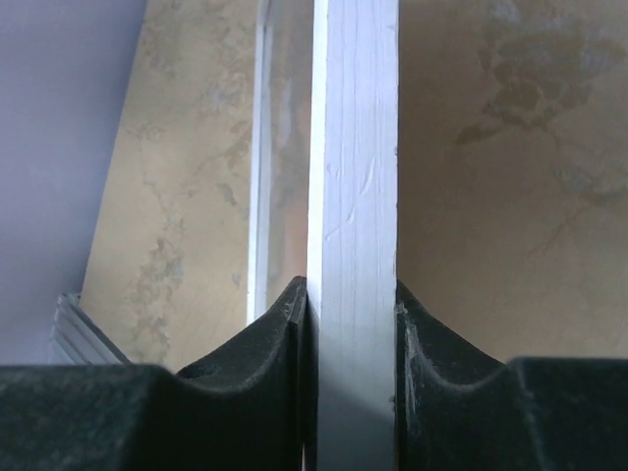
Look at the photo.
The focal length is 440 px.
Prompt: Tell me the distance between the camera and pixel column 155, row 254. A rough figure will do. Don't use digits.
Response: Fifty-eight centimetres

Prompt: Now find how far pixel column 67, row 353 is from pixel column 426, row 80. A rough figure will do. Don't use digits.
Response: Sixty-seven centimetres

Prompt: From this vantage point, how far off is pixel column 270, row 369? A rough figure will do. Don't use digits.
Response: Eight centimetres

Prompt: Between pixel column 67, row 353 and pixel column 411, row 354, which is further from where the shot was taken?
Response: Pixel column 67, row 353

Prompt: What's the z-distance of pixel column 466, row 210 from the camera? A rough figure will do. Don't use digits.
Response: Thirty-one centimetres

